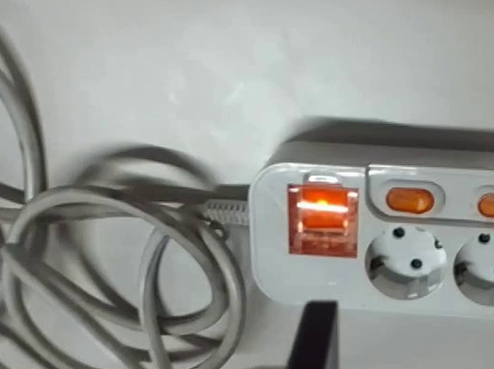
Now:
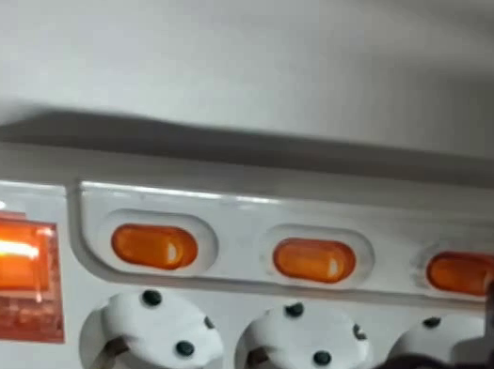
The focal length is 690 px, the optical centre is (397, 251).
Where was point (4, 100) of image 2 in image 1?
[310, 117]
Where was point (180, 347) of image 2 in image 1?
[413, 263]
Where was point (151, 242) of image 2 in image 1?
[409, 198]
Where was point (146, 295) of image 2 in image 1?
[395, 231]
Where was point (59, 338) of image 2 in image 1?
[354, 255]
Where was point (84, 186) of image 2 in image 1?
[371, 167]
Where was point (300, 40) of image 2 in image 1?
[488, 71]
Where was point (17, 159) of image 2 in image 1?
[327, 152]
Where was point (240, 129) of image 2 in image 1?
[448, 127]
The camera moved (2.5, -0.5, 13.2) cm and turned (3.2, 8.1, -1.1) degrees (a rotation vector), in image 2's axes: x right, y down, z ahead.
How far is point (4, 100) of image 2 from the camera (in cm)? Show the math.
In image 1: (310, 117)
Lens distortion: small
With the camera's turn undone = (310, 117) rotated by (-3.2, -8.1, 1.1) degrees = (212, 151)
Parallax in x = 212 - 4 = 208 px
Pixels from centre = 212 - 397 = -185 px
Depth = (focal length · move right - pixels from centre · move ahead) / parallax = (690 · 2.5 - (-185) · 13.2) / 208 = (1725 - (-2442)) / 208 = 4167 / 208 = 20.0 cm
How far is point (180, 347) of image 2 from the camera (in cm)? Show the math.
In image 1: (413, 263)
Lens distortion: small
With the camera's turn undone = (413, 263) rotated by (-3.2, -8.1, 1.1) degrees = (314, 301)
Parallax in x = 314 - 180 = 134 px
Pixels from centre = 314 - 397 = -83 px
Depth = (focal length · move right - pixels from centre · move ahead) / parallax = (690 · 2.5 - (-83) · 13.2) / 134 = (1725 - (-1095.6)) / 134 = 2820.6 / 134 = 21.0 cm
